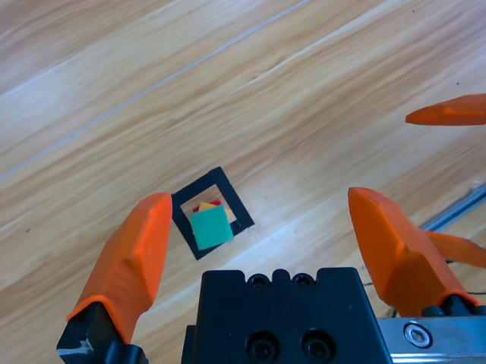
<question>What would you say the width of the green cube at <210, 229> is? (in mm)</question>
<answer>Approximately 40 mm.</answer>
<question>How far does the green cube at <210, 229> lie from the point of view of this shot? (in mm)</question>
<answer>Approximately 328 mm.</answer>
